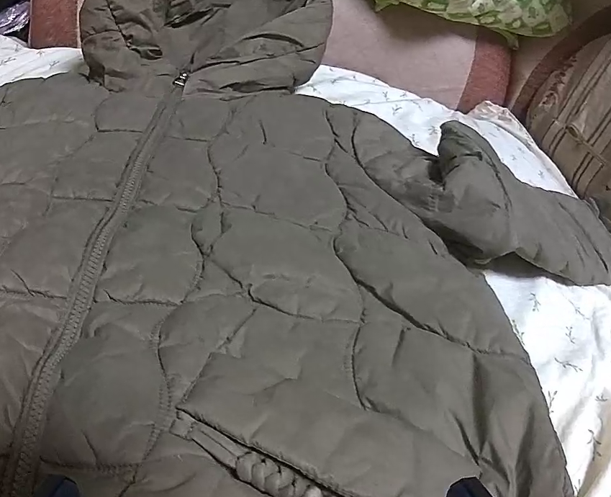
1. Which sits further from the lens, the spot at (309, 109) or the spot at (512, 341)?
the spot at (309, 109)
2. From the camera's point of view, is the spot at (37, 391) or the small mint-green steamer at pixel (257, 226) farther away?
not in the image
3. Point to the large olive quilted hooded jacket, then give the depth in cm.
(213, 300), 23 centimeters
4. Can you see the white patterned bed sheet? Yes or no?
yes
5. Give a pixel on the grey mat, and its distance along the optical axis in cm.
no grey mat in view
6. Depth of the spot at (179, 33) from the viewer? No need to be exact.
51 centimeters
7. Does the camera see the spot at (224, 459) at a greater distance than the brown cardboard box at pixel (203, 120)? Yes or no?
not in view
